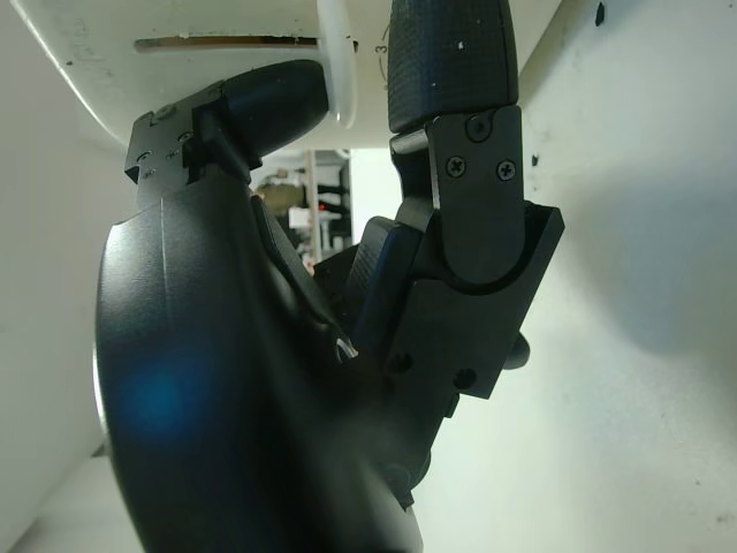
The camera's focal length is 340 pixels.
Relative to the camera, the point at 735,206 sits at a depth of 77 millimeters.
